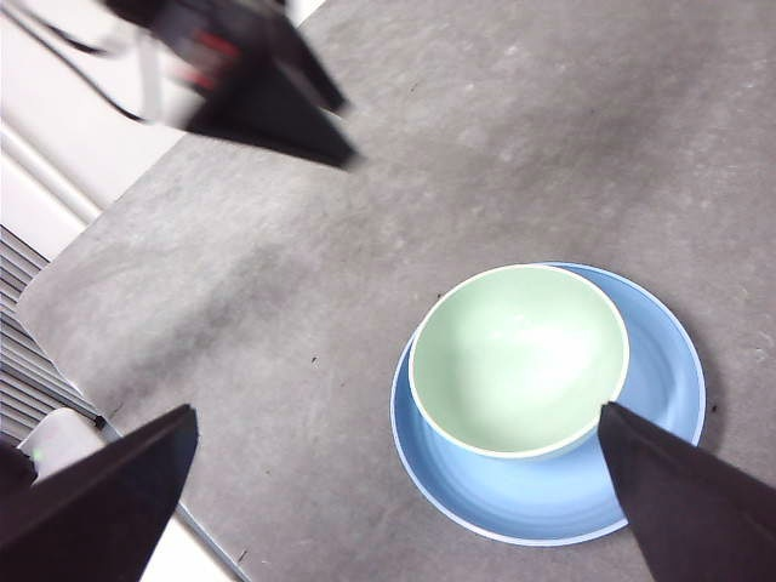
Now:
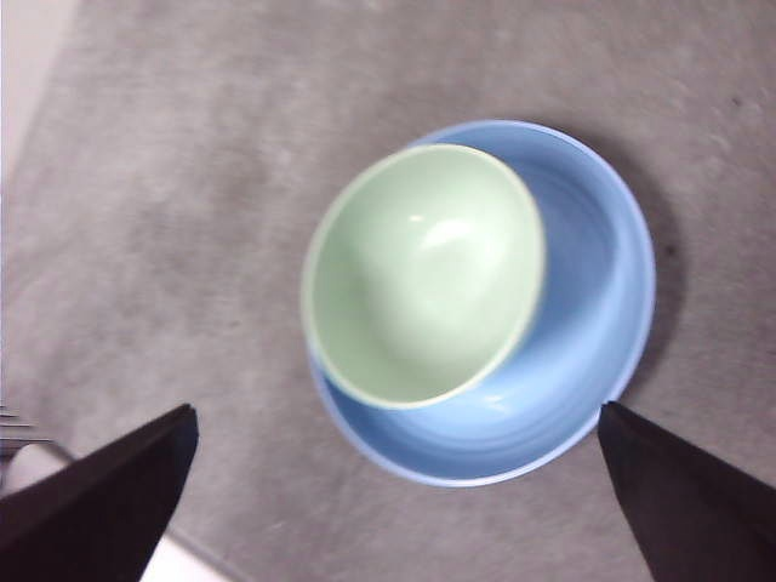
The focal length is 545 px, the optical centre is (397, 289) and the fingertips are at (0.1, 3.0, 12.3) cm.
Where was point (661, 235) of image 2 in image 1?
[709, 394]
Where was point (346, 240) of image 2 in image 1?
[450, 317]
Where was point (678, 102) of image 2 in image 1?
[739, 301]
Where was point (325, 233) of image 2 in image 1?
[439, 304]
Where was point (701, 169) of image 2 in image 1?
[749, 354]
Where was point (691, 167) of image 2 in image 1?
[742, 351]
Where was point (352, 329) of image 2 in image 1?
[436, 385]
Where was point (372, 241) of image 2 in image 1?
[469, 326]
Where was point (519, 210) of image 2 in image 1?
[610, 334]
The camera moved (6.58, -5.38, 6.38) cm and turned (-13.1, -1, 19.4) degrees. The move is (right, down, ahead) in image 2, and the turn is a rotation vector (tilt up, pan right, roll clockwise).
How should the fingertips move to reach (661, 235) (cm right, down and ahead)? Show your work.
Match in image 1: (709, 394)
Lens distortion: small
With the camera's turn undone = (709, 394) rotated by (13.1, 1, -19.4) degrees = (719, 159)
Disparity in y = 159 - 235 = -76 px
Pixels from centre = 159 - 289 = -130 px
Depth = (focal length * move down - pixels from centre * move ahead) / disparity = (545 * (-5.38) - (-130) * 6.38) / (-76) = (-2932.1 - (-829.4)) / (-76) = -2102.7 / (-76) = 27.7 cm
Right of the camera ≈ 13.2 cm
Down from the camera ≈ -2.7 cm
Offset = (right, down, depth) - fingertips = (13.2, -2.7, 27.7) - (0.1, 3.0, 12.3) = (13.1, -5.7, 15.4) cm
Between the fingers? no
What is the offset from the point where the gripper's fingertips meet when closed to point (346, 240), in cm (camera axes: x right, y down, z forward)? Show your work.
Match in image 1: (450, 317)
Lens distortion: small
With the camera's turn undone = (450, 317) rotated by (13.1, 1, -19.4) degrees = (446, 172)
Disparity in x = 446 - 346 = 100 px
Pixels from centre = 446 - 397 = 49 px
Depth = (focal length * move right - pixels from centre * move ahead) / disparity = (545 * 6.58 - 49 * 6.38) / 100 = (3586.1 - 312.62) / 100 = 3273.48 / 100 = 32.7 cm
Right of the camera = (x - centre x) * depth / focal length = (346 - 397) * 32.7 / 545 = -3.1 cm
Down from the camera = (y - centre y) * depth / focal length = (240 - 289) * 32.7 / 545 = -2.9 cm
Offset = (right, down, depth) - fingertips = (-3.1, -2.9, 32.7) - (0.1, 3.0, 12.3) = (-3.2, -5.9, 20.4) cm
Between the fingers? no
